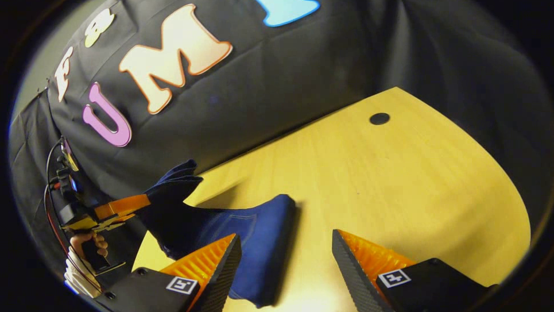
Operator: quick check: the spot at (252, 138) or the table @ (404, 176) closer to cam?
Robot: The table @ (404, 176)
